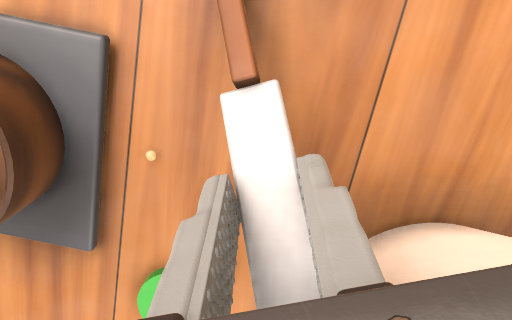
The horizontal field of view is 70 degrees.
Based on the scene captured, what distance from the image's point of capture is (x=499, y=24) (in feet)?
0.64

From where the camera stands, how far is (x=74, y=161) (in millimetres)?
224

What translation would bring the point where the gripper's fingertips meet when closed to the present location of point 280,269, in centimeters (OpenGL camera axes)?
(0.5, -3.2, 0.9)

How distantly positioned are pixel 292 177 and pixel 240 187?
0.02 meters

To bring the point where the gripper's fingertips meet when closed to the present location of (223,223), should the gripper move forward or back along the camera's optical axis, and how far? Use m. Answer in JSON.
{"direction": "back", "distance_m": 0.029}

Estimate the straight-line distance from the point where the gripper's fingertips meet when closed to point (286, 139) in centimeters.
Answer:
2.1

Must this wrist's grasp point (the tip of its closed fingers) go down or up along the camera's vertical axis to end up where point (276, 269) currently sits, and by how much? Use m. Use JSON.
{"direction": "down", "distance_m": 0.032}

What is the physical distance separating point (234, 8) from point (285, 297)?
12.8cm

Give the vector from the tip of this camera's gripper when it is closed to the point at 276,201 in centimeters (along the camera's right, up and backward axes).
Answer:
(0.4, -0.6, 0.2)

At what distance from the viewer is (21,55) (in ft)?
0.67

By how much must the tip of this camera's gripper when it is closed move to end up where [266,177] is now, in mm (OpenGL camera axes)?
(0, 3, -1)

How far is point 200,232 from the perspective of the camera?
114 millimetres

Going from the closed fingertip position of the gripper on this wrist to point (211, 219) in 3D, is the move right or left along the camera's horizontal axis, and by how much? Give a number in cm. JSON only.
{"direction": "left", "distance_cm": 1.9}

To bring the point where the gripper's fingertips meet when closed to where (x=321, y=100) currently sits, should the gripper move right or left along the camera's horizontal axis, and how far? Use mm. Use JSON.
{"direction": "right", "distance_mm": 33}

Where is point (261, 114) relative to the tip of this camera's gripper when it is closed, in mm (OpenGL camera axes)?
(-2, 31, -9)

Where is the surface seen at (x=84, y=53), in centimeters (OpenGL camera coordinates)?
(-9.5, 5.9, -20.3)

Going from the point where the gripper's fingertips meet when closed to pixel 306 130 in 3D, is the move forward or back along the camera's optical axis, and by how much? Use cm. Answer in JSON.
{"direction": "forward", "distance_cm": 6.7}

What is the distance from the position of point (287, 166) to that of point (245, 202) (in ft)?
0.07

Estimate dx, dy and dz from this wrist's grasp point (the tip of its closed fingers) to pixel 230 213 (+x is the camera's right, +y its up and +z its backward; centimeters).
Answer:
(-1.4, -0.9, 1.6)

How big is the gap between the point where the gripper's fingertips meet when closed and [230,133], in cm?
2.9
